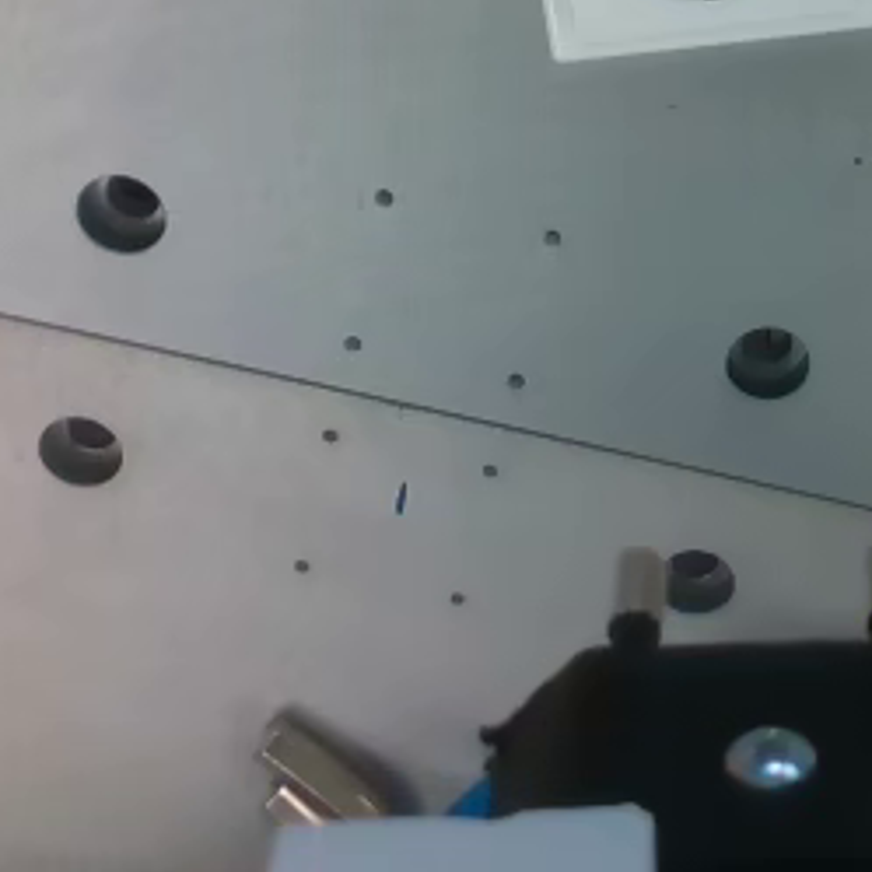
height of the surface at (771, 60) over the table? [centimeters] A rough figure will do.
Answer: about 0 centimetres
